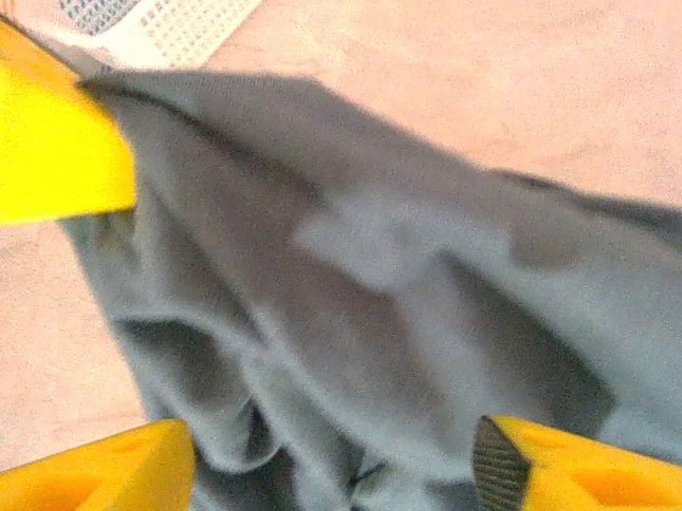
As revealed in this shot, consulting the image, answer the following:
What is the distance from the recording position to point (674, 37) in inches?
13.47

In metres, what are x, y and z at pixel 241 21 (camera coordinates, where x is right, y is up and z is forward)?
(-0.113, 0.265, 0.540)

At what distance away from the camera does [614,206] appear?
0.278 m

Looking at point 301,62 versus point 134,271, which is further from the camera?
point 301,62

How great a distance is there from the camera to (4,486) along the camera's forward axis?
0.213ft

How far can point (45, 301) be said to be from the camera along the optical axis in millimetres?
439

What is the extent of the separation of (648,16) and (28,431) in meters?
0.571

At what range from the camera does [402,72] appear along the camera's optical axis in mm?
419

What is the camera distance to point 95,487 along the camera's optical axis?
67 millimetres

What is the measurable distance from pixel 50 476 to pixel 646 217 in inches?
11.67

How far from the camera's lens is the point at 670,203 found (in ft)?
0.940

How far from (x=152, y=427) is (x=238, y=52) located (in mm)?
516

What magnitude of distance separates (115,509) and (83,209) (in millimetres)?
65

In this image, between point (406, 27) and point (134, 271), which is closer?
point (134, 271)

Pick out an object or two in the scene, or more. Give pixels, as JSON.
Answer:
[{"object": "t-shirt", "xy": [403, 285]}]

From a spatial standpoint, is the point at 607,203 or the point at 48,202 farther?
the point at 607,203

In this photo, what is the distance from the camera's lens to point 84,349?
1.280 feet

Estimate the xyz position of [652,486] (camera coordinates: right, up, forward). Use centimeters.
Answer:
(4.3, -3.2, 6.6)
